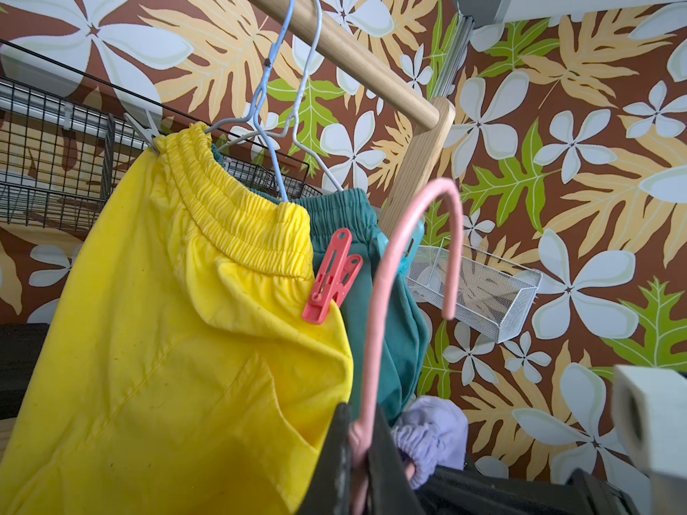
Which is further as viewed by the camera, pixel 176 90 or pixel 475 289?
pixel 475 289

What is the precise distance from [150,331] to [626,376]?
1.106 feet

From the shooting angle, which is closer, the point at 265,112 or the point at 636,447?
the point at 636,447

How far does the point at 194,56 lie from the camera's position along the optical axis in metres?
0.473

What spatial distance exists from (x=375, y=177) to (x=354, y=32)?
0.326 metres

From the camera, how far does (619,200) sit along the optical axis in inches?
20.67

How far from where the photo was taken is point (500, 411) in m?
0.658

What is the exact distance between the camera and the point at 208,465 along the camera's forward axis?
0.578 feet

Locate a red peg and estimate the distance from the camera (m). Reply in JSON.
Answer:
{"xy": [331, 276], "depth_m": 0.166}

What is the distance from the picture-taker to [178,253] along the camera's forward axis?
240 millimetres

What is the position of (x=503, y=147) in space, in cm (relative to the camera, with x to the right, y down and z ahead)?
(39.9, -25.6, 69.5)

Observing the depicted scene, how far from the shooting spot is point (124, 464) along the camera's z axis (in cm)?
22.0

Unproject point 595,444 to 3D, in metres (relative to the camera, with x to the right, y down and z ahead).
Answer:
(0.484, 0.336, 0.530)

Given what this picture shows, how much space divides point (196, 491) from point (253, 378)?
0.220 feet

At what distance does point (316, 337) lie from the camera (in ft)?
0.519

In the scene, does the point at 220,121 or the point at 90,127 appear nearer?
the point at 90,127

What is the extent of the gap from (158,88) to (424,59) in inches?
25.14

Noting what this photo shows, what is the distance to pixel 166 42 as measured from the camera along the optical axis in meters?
0.447
